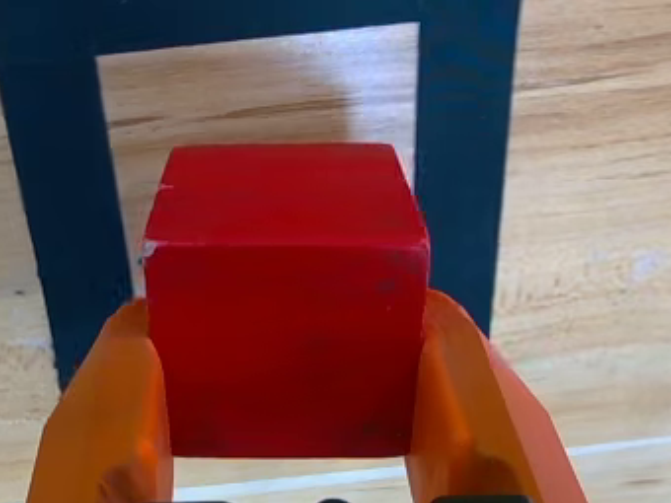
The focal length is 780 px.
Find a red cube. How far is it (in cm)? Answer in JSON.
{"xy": [287, 253], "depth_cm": 11.0}
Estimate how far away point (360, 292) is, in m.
0.11
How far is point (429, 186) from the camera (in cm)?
16.5
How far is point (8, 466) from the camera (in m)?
0.19
